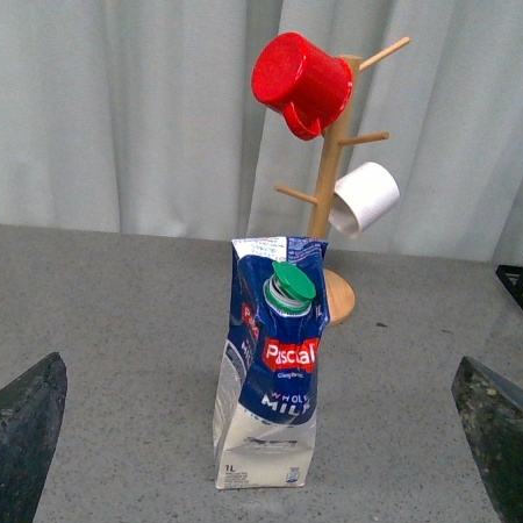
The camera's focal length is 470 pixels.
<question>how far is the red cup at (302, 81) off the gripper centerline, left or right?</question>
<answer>right 6.9 cm</answer>
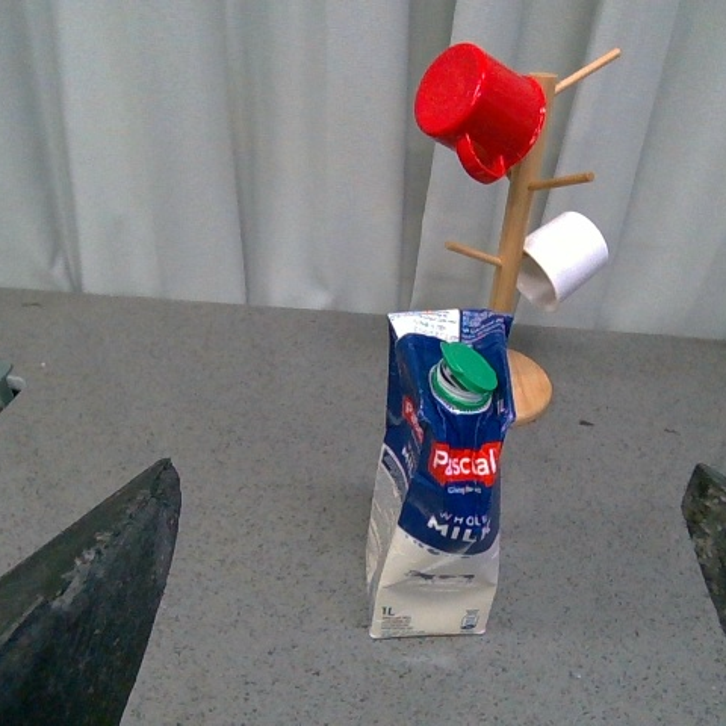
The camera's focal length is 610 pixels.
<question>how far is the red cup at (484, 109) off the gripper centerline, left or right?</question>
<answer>right 6.7 cm</answer>
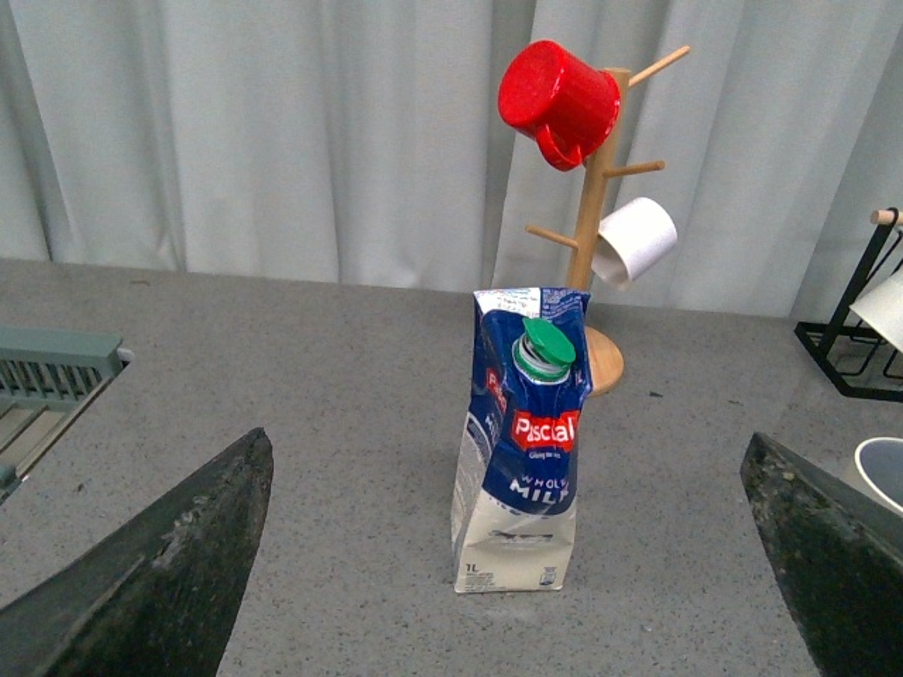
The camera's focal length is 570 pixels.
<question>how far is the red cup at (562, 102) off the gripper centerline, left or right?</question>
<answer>right 7.1 cm</answer>
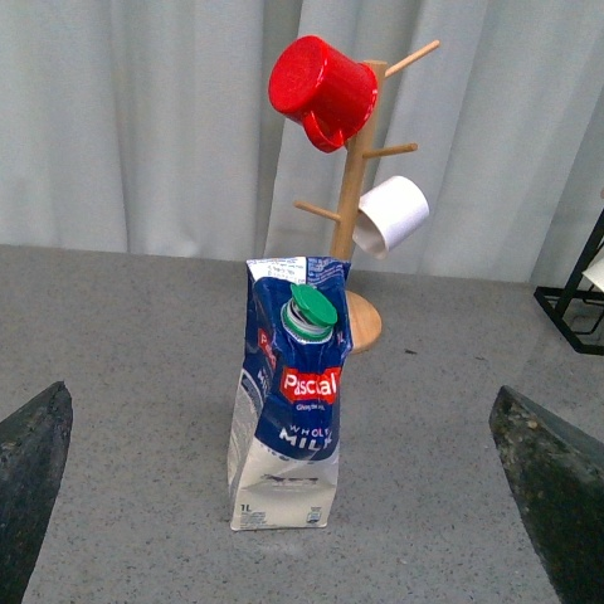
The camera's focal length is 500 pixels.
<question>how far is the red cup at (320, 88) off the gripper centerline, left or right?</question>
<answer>right 6.2 cm</answer>
